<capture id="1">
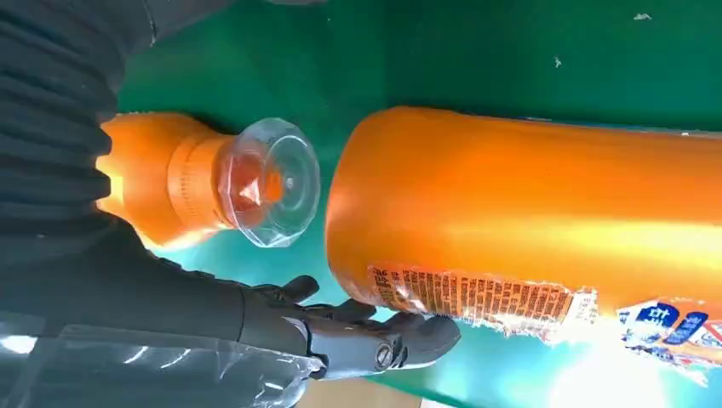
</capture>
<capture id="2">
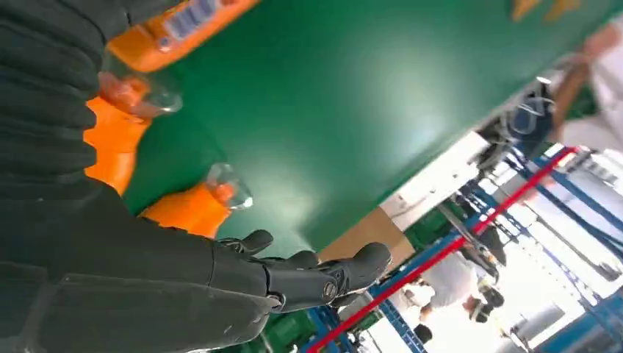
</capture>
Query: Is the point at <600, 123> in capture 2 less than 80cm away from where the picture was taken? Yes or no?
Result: no
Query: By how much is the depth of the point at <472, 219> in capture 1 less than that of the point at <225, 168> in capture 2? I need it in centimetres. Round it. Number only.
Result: 23
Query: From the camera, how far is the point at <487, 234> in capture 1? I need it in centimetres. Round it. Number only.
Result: 12
